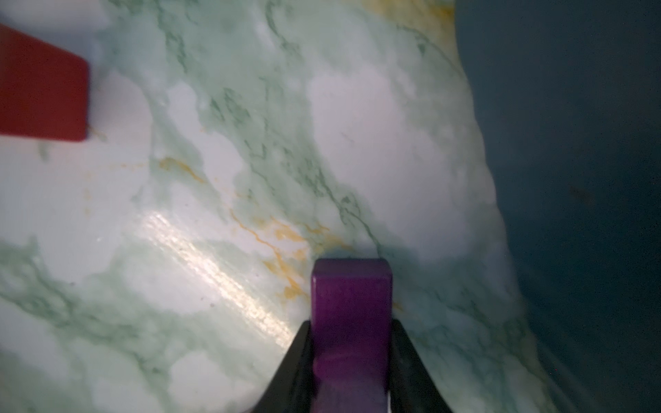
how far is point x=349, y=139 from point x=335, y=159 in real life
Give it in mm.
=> 9mm
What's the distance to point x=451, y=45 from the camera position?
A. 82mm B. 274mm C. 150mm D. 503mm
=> A.
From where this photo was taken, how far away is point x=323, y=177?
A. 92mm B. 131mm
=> A.
